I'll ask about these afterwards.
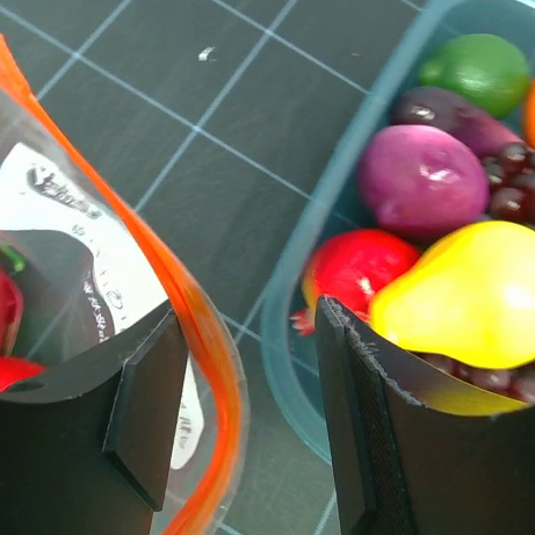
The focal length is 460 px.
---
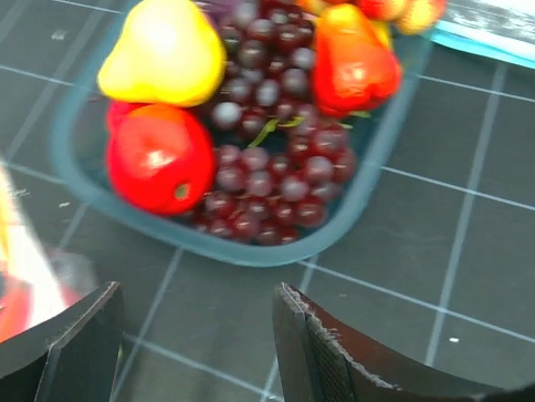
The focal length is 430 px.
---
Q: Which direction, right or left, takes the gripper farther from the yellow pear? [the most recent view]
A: right
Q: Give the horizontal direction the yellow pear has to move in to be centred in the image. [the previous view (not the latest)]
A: left
